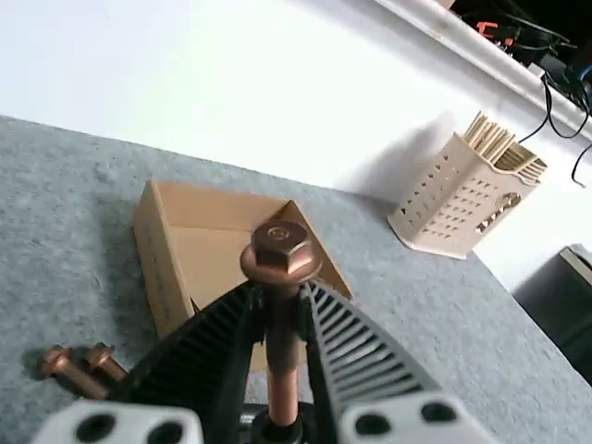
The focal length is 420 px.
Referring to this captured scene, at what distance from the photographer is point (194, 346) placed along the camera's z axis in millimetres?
98

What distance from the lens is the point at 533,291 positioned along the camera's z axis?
1.184 metres

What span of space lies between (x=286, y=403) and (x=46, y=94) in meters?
0.389

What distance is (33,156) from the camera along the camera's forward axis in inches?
14.57

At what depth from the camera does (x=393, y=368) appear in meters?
0.088

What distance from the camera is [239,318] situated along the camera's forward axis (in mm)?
109

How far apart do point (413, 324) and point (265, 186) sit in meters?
0.241

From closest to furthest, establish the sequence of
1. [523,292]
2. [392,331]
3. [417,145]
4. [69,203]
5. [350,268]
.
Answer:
[69,203]
[392,331]
[350,268]
[417,145]
[523,292]

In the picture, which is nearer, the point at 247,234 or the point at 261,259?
the point at 261,259

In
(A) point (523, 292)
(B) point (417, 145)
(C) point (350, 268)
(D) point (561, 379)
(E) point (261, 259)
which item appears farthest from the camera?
(A) point (523, 292)

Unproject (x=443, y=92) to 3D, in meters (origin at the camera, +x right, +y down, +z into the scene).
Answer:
(0.202, -0.177, 0.573)

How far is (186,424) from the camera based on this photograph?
0.236ft

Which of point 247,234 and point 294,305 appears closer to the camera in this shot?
point 294,305

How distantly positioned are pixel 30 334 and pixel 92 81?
0.831 ft

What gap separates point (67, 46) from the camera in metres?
0.372

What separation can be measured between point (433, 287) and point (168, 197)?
1.178 ft

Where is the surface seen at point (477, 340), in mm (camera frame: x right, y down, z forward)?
(215, 140, 496)

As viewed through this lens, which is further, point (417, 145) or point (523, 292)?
point (523, 292)

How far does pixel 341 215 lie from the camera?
0.575 metres

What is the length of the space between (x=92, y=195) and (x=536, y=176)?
554 mm

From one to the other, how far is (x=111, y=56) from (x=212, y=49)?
95 millimetres

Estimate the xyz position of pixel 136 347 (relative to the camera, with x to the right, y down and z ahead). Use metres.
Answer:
(-0.106, 0.083, 0.278)

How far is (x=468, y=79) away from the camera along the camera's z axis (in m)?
0.571
